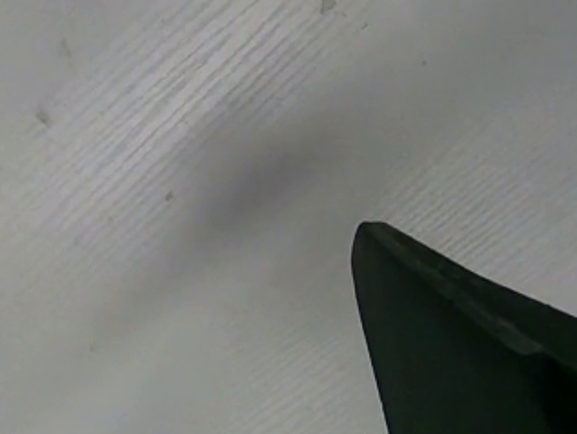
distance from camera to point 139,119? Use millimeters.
287 mm

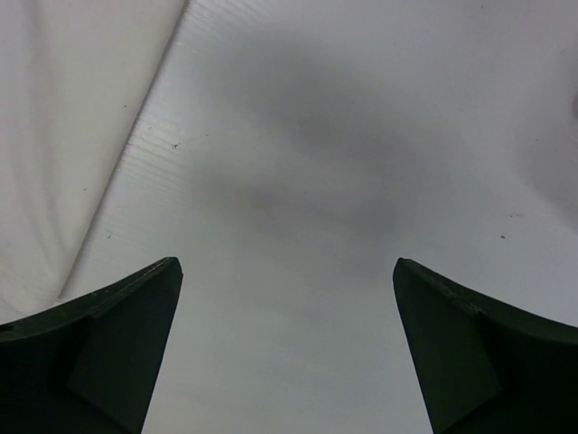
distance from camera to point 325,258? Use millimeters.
229 mm

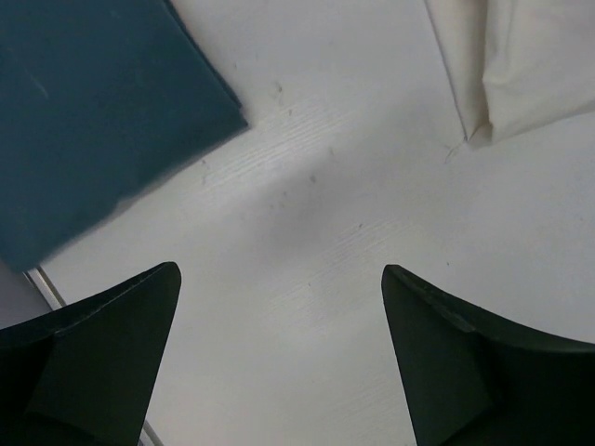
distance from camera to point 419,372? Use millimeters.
106 mm

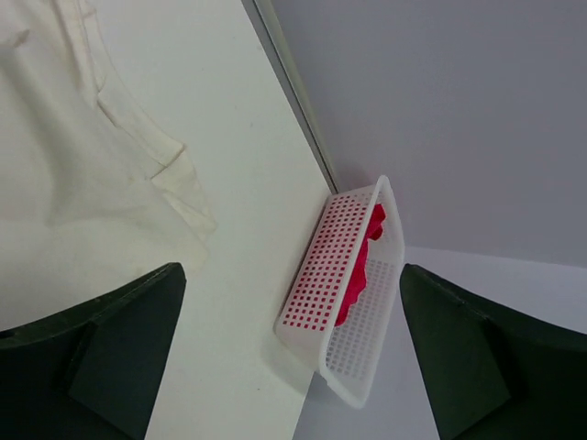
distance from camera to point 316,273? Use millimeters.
561 mm

